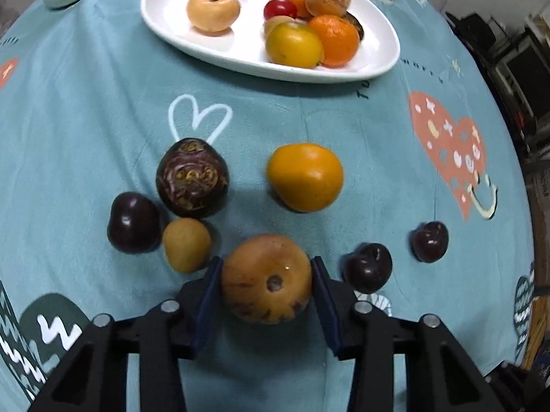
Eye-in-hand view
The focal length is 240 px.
> How wide is the brown striped fruit at [266, 280] from the gripper's point of view? Answer in a sentence.
From the image, the width of the brown striped fruit at [266, 280] is estimated at 4.2 cm.
> Width of the wrinkled dark purple fruit at [191, 178] please. Answer in a sentence.
The real width of the wrinkled dark purple fruit at [191, 178] is roughly 3.9 cm.
> How far is it from the small tan fruit at [186, 244] over to the wrinkled dark purple fruit at [191, 178]? Answer in a sentence.
In the real scene, the small tan fruit at [186, 244] and the wrinkled dark purple fruit at [191, 178] are separated by 3.3 cm, point to point.
